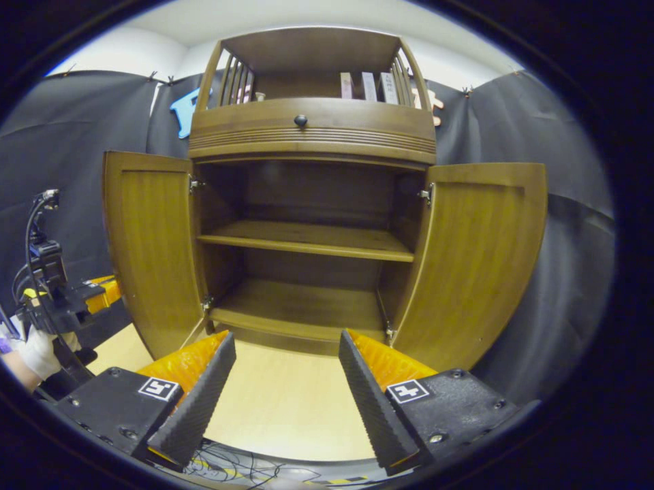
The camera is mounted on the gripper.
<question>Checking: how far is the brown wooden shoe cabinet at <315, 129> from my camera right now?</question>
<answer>Around 15.3 inches</answer>
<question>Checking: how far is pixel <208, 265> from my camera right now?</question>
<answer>Around 21.7 inches</answer>
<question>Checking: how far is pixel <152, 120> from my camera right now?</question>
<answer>Around 27.7 inches</answer>
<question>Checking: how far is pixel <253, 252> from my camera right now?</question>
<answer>Around 34.0 inches</answer>
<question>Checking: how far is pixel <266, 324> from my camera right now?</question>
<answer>Around 22.5 inches</answer>
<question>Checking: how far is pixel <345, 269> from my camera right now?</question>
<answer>Around 35.3 inches</answer>
